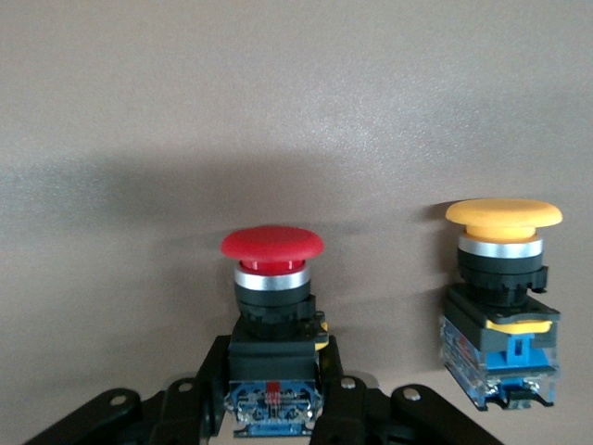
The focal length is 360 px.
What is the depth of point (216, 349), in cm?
14.4
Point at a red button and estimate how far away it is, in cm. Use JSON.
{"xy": [266, 249], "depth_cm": 12.7}
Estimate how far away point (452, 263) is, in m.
0.159
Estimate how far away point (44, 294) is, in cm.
15.4
